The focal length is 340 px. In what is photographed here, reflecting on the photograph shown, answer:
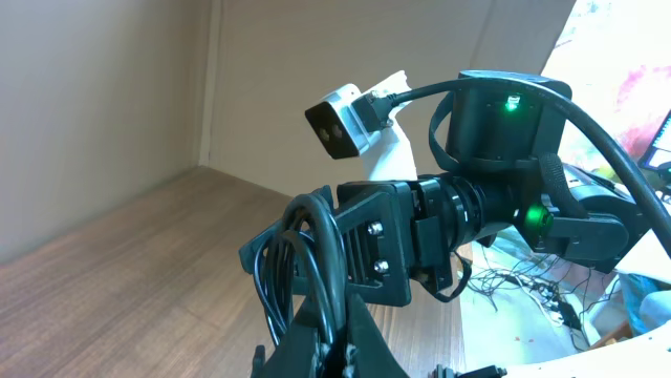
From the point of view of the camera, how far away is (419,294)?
757 mm

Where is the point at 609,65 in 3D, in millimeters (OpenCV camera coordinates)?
(1617, -733, 1983)

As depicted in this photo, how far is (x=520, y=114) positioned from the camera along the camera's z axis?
0.729ft

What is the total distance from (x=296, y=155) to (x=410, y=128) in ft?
1.064

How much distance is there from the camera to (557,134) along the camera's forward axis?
8.88 inches

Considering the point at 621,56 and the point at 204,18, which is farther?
the point at 621,56

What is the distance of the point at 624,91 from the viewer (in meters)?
2.005

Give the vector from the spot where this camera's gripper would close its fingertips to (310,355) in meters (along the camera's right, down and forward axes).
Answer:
(-0.004, -0.004, -0.034)

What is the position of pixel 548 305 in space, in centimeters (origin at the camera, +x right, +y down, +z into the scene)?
(144.7, 78.1, 228.6)

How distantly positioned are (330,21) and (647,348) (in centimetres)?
80.1

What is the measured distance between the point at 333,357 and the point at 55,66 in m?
0.715

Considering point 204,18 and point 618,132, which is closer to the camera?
point 204,18

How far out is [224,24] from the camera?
88.1 centimetres

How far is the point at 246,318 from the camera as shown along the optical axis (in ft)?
1.932

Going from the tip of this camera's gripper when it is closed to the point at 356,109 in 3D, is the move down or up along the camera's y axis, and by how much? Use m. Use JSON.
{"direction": "up", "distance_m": 0.084}

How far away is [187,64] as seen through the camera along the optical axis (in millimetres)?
858

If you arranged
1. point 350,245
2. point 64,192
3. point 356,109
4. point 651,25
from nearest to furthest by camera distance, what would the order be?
point 350,245
point 356,109
point 64,192
point 651,25

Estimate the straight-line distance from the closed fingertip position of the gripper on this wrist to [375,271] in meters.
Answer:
0.096

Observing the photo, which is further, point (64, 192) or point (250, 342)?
point (64, 192)

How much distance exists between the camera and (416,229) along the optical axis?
193mm

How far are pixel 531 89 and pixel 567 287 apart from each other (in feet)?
9.056

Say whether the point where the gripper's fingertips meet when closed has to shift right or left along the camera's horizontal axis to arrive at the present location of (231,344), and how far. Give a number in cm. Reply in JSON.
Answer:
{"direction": "left", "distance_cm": 16.6}

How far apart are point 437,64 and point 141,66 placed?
2.152 feet

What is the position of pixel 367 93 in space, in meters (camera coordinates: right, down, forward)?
(0.020, -0.060, 0.211)

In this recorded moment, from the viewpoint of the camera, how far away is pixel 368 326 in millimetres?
72

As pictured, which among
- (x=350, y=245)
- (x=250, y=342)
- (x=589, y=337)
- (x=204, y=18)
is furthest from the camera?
(x=589, y=337)

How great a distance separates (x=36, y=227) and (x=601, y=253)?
82.9 centimetres
